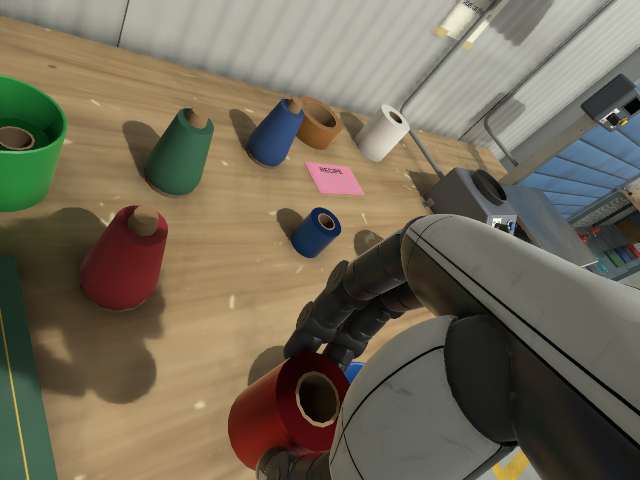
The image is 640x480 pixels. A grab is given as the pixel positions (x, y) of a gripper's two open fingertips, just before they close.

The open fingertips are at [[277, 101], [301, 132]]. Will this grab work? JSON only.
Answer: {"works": true}

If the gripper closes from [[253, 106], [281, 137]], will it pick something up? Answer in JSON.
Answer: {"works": false, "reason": "misses"}

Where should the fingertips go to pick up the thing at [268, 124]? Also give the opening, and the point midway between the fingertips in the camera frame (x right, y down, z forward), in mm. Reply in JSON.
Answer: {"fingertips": [[269, 101], [301, 134]], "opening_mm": 74, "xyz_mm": [-54, -194, 602]}

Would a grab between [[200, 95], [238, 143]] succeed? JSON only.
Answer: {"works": false, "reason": "misses"}

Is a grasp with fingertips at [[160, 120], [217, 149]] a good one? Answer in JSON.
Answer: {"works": true}

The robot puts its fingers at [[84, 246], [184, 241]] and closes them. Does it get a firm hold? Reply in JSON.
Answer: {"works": true}

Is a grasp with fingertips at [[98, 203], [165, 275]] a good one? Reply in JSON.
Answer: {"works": true}

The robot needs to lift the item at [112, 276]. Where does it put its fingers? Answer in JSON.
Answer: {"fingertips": [[91, 228], [174, 256]]}

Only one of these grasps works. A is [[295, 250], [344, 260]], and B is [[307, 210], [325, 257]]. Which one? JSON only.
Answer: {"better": "B", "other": "slips"}

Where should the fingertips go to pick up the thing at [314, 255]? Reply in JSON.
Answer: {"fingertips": [[297, 216], [333, 250]]}

